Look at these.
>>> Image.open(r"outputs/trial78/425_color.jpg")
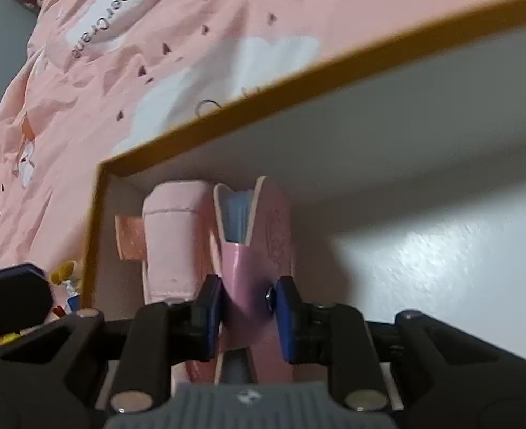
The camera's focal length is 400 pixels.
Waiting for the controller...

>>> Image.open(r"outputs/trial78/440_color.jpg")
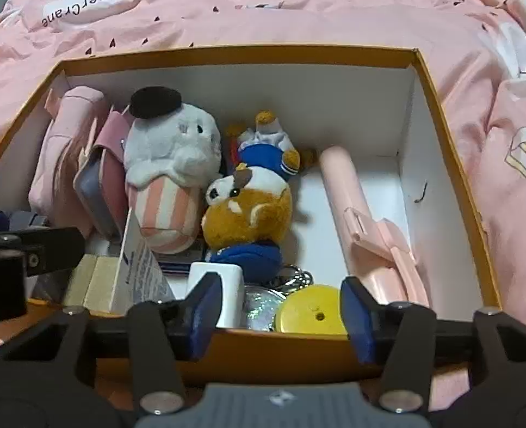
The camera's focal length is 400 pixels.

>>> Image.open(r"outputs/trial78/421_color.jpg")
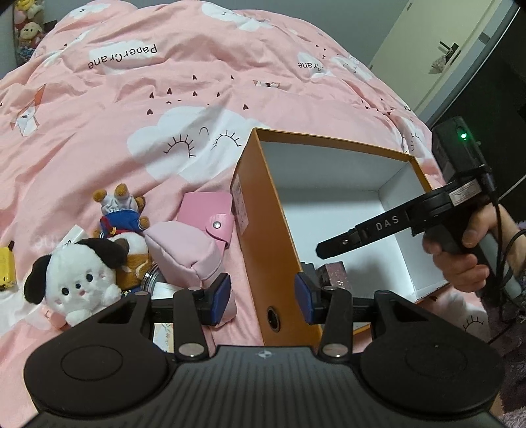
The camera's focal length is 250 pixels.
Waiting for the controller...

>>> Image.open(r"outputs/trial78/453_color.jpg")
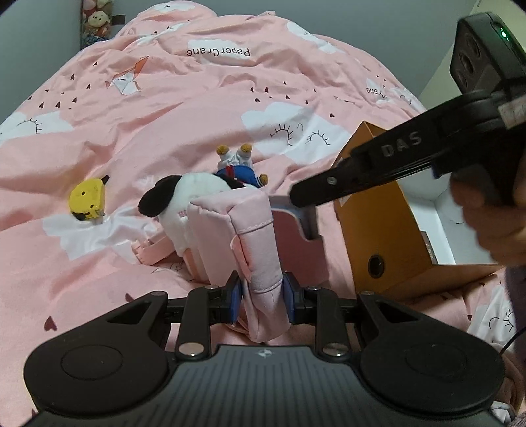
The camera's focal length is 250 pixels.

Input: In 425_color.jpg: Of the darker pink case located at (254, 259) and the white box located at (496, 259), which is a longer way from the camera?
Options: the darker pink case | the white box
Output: the white box
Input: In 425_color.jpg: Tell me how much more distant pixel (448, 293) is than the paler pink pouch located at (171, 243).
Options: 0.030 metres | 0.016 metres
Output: 0.030 metres
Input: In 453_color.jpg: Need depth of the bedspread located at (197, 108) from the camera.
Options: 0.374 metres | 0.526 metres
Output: 0.374 metres
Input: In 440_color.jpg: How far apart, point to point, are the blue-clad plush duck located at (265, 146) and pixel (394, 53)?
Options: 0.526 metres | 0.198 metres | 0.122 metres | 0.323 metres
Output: 0.122 metres
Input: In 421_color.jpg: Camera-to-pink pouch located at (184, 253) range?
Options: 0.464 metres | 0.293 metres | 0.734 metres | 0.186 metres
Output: 0.186 metres
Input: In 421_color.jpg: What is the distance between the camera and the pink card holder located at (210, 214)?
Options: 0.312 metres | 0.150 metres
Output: 0.312 metres
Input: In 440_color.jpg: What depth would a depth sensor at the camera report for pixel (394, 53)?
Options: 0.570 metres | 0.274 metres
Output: 0.274 metres
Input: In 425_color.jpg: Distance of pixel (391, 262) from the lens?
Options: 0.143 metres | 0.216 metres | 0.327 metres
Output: 0.216 metres
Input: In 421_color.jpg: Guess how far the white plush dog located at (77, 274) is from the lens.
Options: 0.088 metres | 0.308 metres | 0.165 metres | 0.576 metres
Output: 0.165 metres
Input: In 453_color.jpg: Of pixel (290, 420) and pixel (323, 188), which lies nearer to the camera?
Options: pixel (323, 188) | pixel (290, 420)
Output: pixel (290, 420)
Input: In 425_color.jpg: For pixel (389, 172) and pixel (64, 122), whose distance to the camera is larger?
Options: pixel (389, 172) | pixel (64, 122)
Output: pixel (64, 122)
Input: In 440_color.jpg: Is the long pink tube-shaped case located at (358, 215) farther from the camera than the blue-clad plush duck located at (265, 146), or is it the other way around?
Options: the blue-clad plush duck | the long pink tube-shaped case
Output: the blue-clad plush duck
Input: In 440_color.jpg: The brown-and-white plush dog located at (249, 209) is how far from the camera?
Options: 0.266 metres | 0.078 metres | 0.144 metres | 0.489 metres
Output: 0.266 metres
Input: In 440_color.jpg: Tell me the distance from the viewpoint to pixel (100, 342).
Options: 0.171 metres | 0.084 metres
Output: 0.084 metres
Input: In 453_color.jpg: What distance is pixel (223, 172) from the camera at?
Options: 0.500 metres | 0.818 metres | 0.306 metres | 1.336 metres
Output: 0.306 metres
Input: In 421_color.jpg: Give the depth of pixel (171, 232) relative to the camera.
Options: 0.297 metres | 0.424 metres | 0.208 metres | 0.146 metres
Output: 0.208 metres
